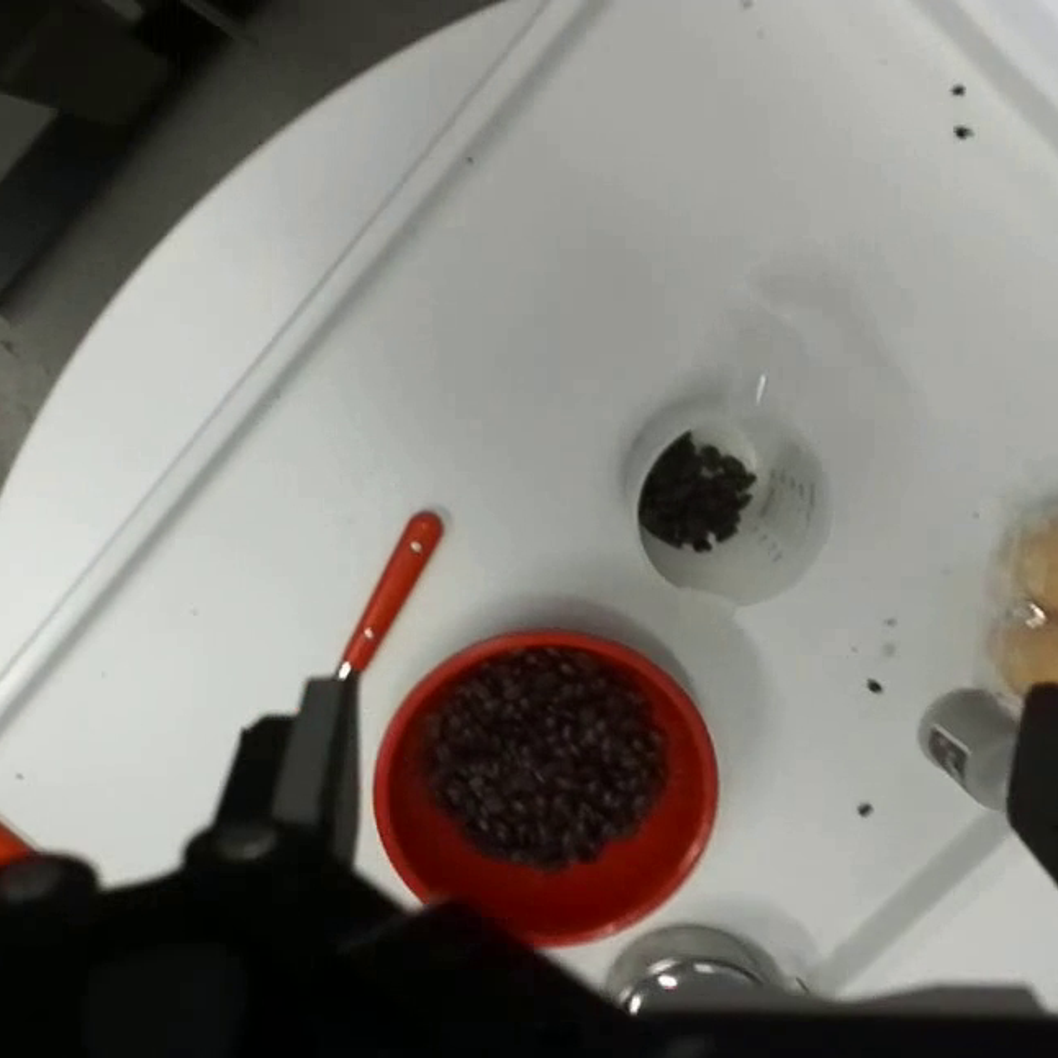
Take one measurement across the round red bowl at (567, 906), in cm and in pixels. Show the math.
Physical size ≈ 17.1 cm
Edge pixels: (391, 722), (704, 843)
Apparent size = √((704 − 391)² + (843 − 722)²) = 336 px
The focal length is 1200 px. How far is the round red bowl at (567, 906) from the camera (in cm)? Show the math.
Depth = focal length × physical size ÷ apparent size = 1200 × 17.1 ÷ 336 = 61.1 cm
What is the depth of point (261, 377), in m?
0.551
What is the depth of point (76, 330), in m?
1.359
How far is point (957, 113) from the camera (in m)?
0.549
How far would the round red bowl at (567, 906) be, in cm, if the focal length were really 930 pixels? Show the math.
Depth = focal length × physical size ÷ apparent size = 930 × 17.1 ÷ 336 = 47.3 cm
